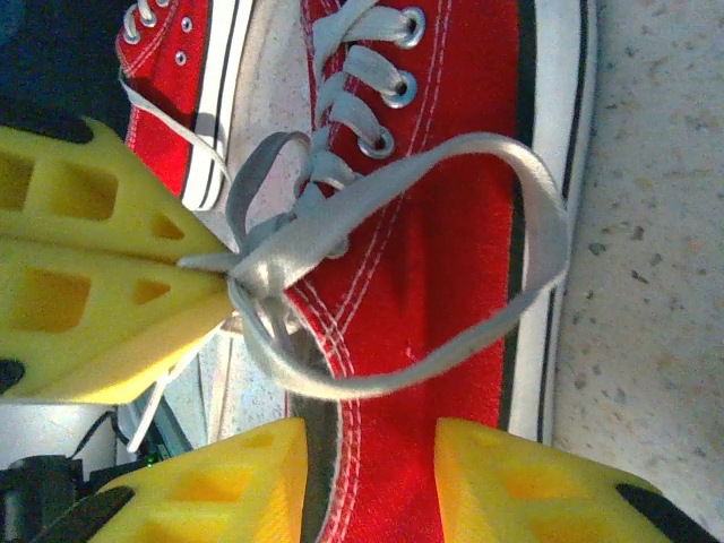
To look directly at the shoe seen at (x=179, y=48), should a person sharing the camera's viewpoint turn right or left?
left
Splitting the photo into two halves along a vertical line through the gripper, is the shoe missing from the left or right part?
right
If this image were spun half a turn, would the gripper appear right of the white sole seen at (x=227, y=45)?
no
